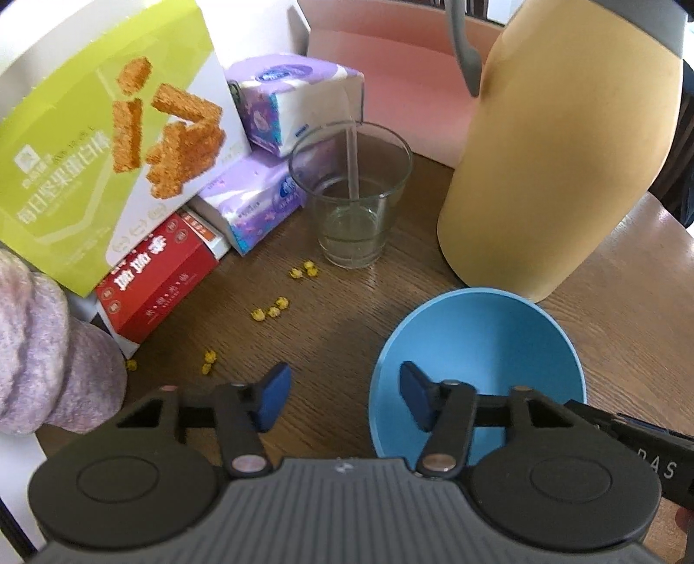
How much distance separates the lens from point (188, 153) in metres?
0.223

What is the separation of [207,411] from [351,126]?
0.738ft

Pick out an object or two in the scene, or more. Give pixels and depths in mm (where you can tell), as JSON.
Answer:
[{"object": "red box", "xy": [160, 277], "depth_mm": 229}, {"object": "glass", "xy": [353, 204]}, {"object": "blue bowl", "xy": [489, 347], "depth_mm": 233}, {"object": "brown wooden table", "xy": [338, 312], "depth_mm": 276}, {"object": "tall yellow kettle", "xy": [559, 164], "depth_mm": 140}, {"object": "green snack box", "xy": [99, 164], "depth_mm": 165}]

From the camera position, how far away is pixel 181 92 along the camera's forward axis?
7.05 inches

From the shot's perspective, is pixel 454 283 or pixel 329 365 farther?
pixel 454 283

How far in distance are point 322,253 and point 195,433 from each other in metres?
0.198

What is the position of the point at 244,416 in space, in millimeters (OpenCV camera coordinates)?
(-26, 33, 77)

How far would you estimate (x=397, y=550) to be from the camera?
0.037 meters

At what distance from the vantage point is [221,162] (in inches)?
10.03

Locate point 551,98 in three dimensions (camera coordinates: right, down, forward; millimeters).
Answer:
(103, -97, 118)

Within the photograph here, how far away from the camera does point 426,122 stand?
331mm

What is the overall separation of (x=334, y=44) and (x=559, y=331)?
1.274 ft

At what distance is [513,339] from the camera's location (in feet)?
0.721

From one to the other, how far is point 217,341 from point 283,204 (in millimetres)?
139

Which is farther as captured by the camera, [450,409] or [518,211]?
[518,211]

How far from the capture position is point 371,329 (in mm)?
268

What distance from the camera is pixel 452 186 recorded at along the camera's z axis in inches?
10.06
